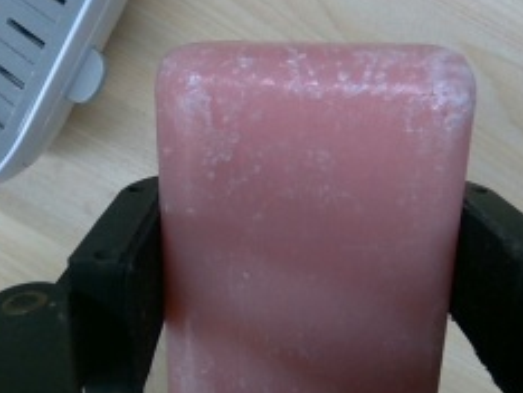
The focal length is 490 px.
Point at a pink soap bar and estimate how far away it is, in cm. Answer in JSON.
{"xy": [311, 132], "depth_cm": 6.8}
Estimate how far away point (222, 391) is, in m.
0.077
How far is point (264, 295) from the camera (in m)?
0.074
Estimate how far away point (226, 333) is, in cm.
7.6
